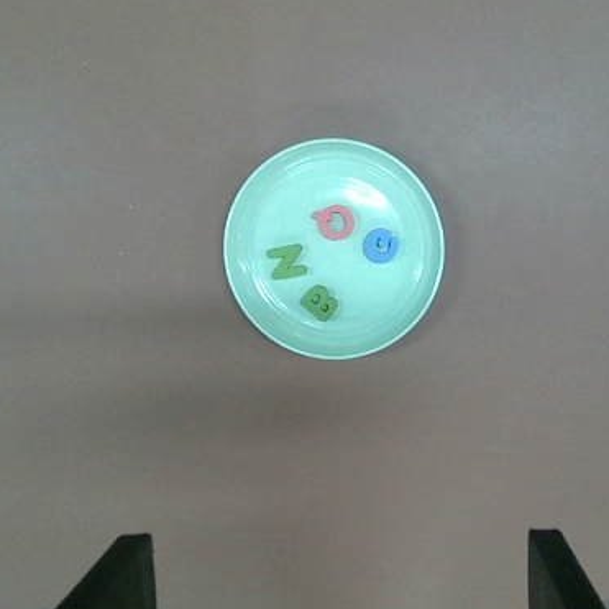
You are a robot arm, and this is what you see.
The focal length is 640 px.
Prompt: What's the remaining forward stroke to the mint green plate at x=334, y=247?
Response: Roughly 43.9 cm

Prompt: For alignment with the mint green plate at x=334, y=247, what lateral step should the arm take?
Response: Left: 3.1 cm

